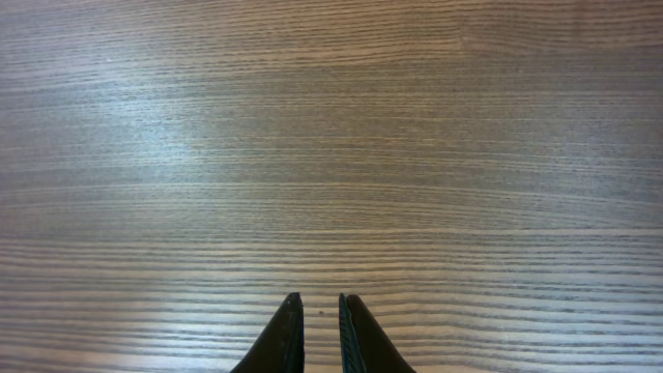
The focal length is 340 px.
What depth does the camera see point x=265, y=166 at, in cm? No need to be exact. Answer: From the viewpoint of this photo, point x=265, y=166 is 25 cm away.
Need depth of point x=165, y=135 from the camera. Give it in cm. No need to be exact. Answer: Measured from the camera, point x=165, y=135 is 26 cm away.
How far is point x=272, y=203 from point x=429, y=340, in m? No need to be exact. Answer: From point x=272, y=203 to point x=429, y=340 it is 0.15 m.
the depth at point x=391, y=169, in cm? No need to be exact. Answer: Point x=391, y=169 sits 24 cm from the camera.
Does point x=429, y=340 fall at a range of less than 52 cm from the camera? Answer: yes
